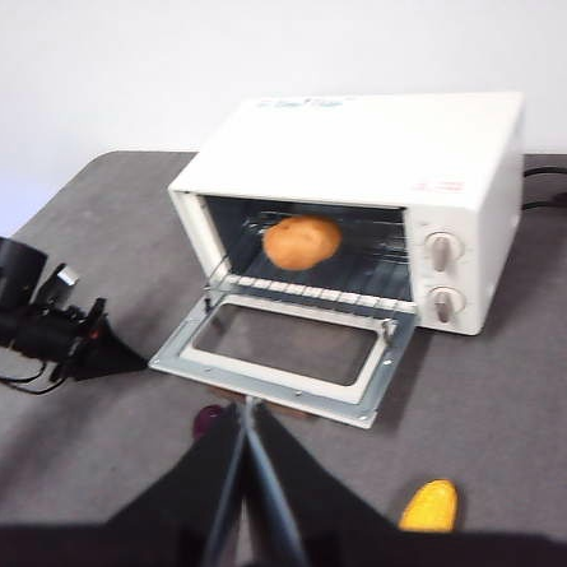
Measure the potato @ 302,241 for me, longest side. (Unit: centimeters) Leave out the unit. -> 9.2
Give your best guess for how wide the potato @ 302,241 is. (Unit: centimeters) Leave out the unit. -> 6.3
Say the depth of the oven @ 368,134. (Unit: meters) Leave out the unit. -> 0.642
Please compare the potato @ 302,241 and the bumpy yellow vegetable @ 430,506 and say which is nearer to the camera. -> bumpy yellow vegetable
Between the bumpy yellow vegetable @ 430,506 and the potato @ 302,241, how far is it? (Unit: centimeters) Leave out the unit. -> 31.0
